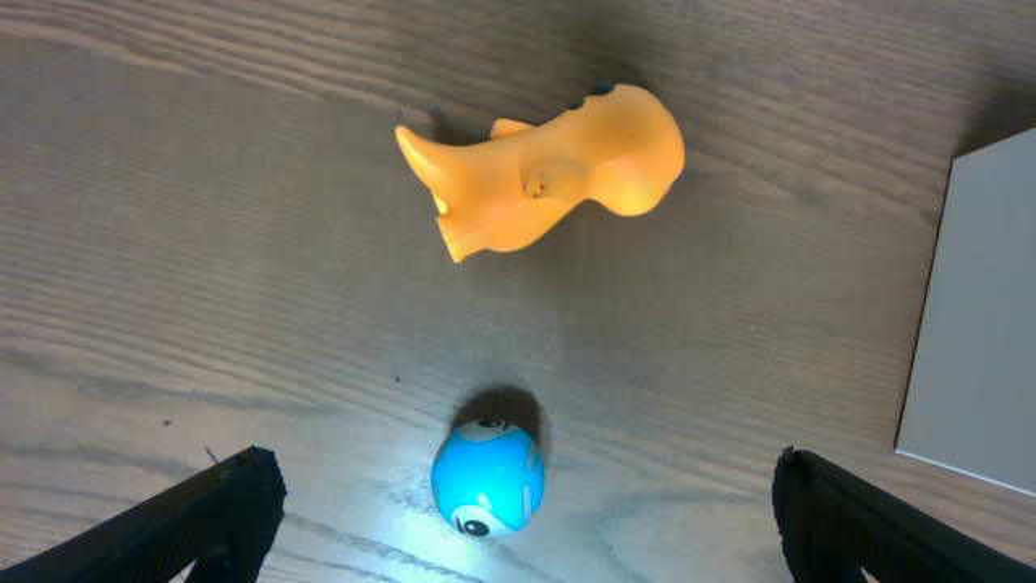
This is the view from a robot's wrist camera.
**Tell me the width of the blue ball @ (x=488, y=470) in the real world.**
5.7 centimeters

